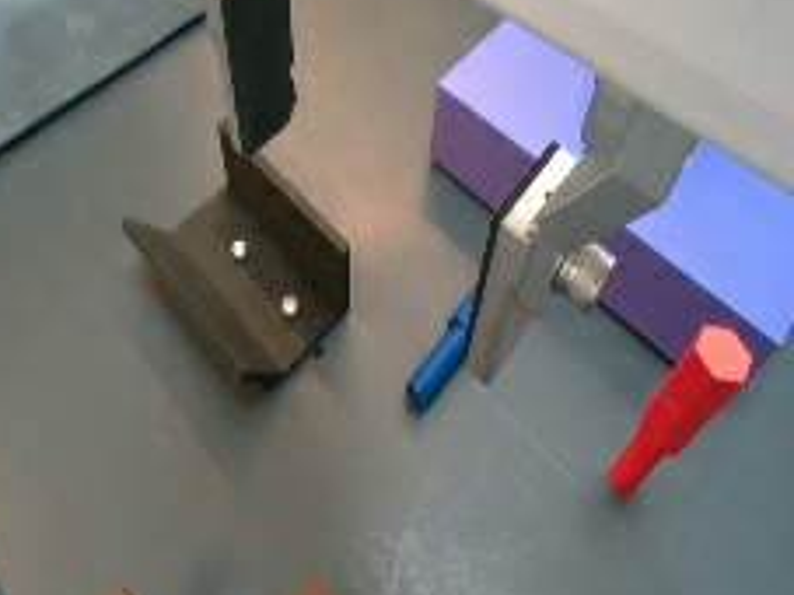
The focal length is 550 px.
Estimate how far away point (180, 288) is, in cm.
32.1
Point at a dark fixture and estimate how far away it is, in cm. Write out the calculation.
Location: (250, 278)
Edge pixels: (197, 208), (316, 341)
Size in pixels = √((316 - 197)² + (341 - 208)²) = 178 px
True size ≈ 11.8 cm
Distance = focal length · true size / size in pixels = 550 · 11.8 / 178 = 36.5 cm
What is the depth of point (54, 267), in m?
0.376
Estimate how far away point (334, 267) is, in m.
0.334
